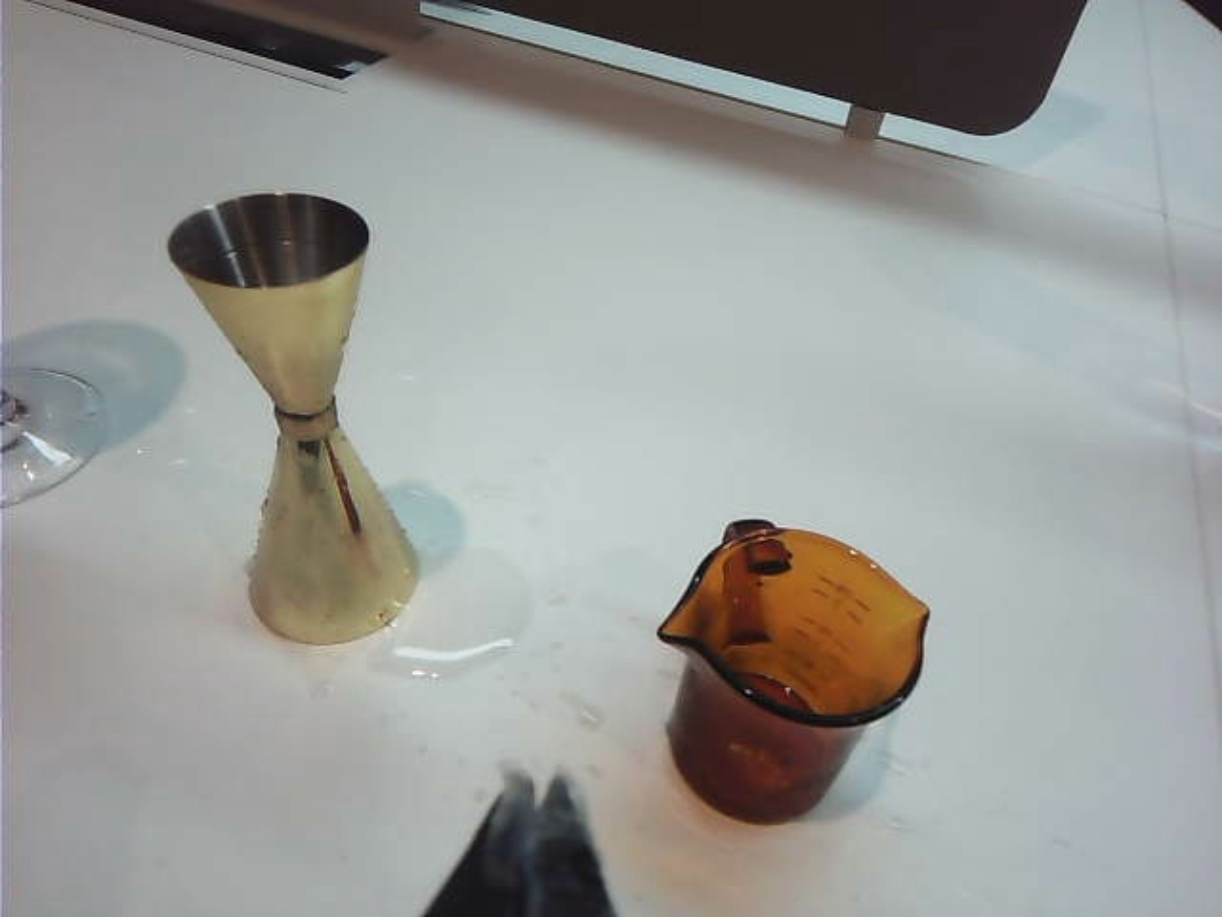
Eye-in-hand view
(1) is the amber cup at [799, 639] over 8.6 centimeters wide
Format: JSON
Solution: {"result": false}
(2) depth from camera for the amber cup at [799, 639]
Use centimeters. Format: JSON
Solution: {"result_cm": 25.4}
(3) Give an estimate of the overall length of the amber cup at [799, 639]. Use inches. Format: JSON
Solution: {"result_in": 3.1}
